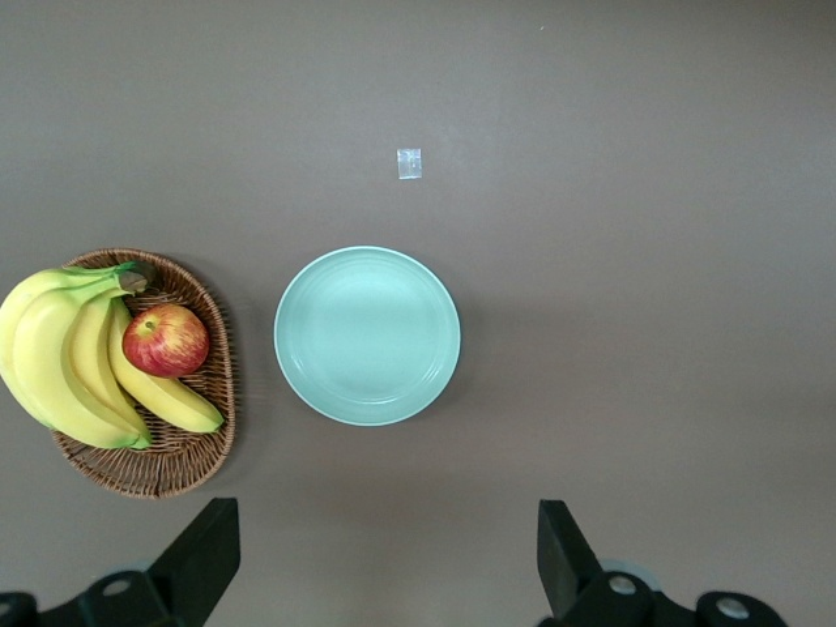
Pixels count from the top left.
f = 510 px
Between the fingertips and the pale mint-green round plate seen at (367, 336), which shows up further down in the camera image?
In the camera image, the fingertips appear further down.
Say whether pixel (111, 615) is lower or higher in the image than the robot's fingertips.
Pixel (111, 615) is lower in the image.
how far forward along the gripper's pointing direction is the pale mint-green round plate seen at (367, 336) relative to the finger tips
I'd say 40 cm.
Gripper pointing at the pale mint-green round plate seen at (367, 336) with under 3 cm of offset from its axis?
No.
